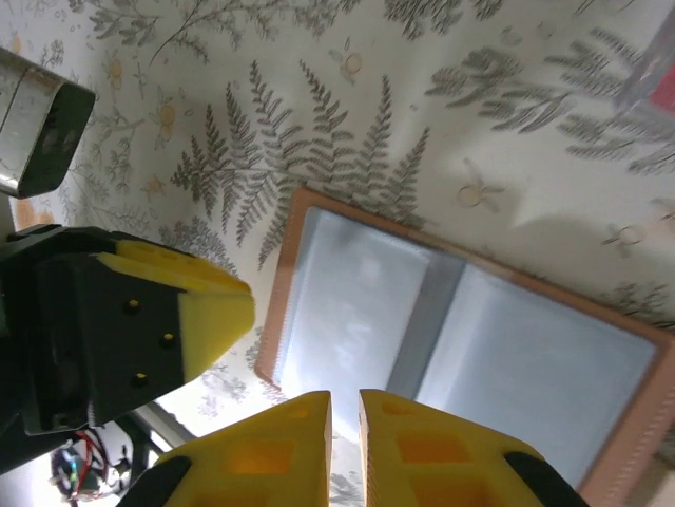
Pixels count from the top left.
How far away from the viewer does pixel (22, 161) sit? (Unit: cm) Roughly is fine. Answer: 13 cm.
Camera distance of pixel (631, 114)? (Unit: cm) Roughly is fine. Answer: 12 cm.
What distance separates pixel (312, 97) from the camera? (Unit: cm) Roughly is fine. Answer: 18 cm.
Which one is deeper in the image, pixel (329, 354) or pixel (212, 408)? Answer: Pixel (212, 408).
Tell me how much more distant pixel (70, 37) is than pixel (372, 181). (Unit: cm) Roughly is fine. Answer: 11 cm.
How far do you reckon pixel (70, 37) is from pixel (22, 161)? (Unit: cm) Roughly is fine. Answer: 21 cm.
